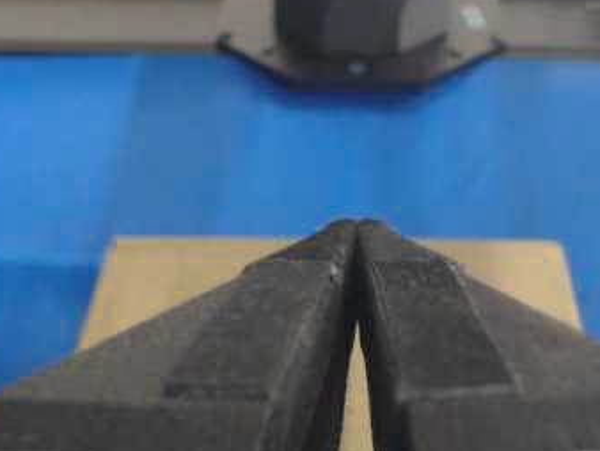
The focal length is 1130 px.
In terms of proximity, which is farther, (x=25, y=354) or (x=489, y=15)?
(x=489, y=15)

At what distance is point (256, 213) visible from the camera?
25.30 inches

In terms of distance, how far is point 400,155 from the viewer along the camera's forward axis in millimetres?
697

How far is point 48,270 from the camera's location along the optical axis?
0.602m

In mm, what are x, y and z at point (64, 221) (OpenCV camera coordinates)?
(-131, -3, 643)

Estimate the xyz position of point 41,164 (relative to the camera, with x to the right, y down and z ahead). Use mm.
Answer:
(-156, -37, 697)

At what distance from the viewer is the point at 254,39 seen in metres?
0.808

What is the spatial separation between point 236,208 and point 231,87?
15.7 centimetres

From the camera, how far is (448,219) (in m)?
0.635

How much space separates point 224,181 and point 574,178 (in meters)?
0.209

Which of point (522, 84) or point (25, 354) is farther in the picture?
point (522, 84)

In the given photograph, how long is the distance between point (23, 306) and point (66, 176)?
0.419 feet

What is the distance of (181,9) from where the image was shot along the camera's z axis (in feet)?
2.928

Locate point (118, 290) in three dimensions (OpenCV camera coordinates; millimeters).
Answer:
(-78, 28, 494)

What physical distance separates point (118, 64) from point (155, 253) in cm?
33.1

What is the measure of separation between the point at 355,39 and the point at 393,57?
31mm

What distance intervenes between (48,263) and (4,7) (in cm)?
36.2

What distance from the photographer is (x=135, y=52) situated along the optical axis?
828 mm

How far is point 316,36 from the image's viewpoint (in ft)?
2.527

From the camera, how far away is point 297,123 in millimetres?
735
